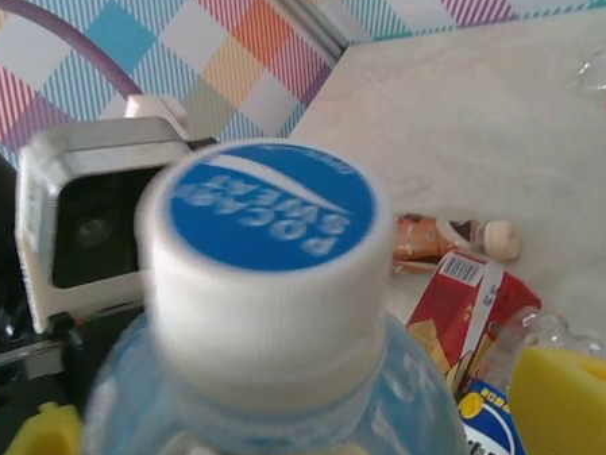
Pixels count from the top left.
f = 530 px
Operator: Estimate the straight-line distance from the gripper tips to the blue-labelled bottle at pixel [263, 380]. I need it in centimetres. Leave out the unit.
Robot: 3.3
